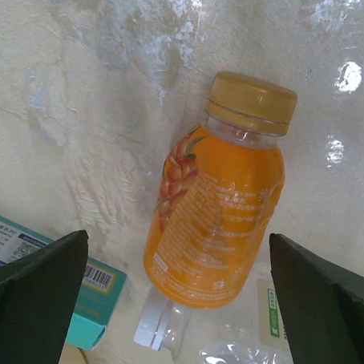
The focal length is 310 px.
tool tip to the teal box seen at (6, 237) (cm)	15.0
